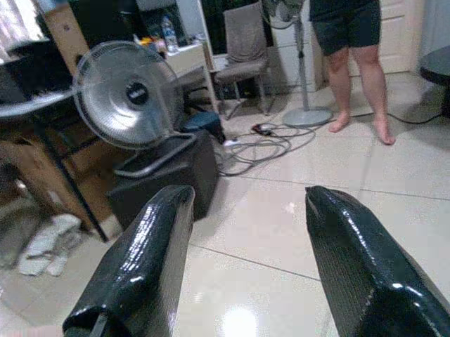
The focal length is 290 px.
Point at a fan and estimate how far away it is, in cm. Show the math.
Pixel: (129, 96)
Edge pixels: (98, 45), (167, 161)
Span in pixels = sqrt((167 - 98)^2 + (161 - 45)^2) = 135 px
Physical span: about 50.5 cm
Depth = focal length * physical span / span in pixels = 290 * 50.5 / 135 = 108.5 cm
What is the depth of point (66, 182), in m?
1.21
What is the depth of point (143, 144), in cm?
115.5
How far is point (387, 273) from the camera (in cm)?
5.9
